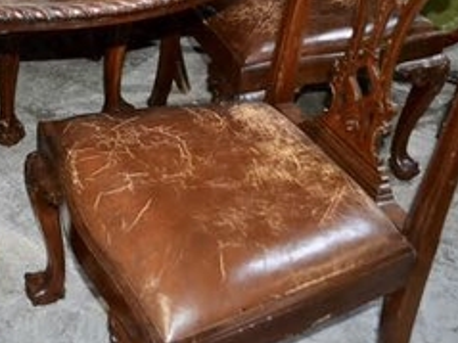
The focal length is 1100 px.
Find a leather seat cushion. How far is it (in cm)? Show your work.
Location: (215, 219)
Endpoints: (39, 146), (407, 269)
Size in the image = √((407 - 39)² + (269 - 146)²) = 388 px
Physical size ≈ 59.5 cm
Depth = focal length · physical size / size in the image = 1100 · 59.5 / 388 = 168.7 cm
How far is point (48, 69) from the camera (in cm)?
301.6
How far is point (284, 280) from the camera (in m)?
1.609
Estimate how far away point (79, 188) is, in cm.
175.4
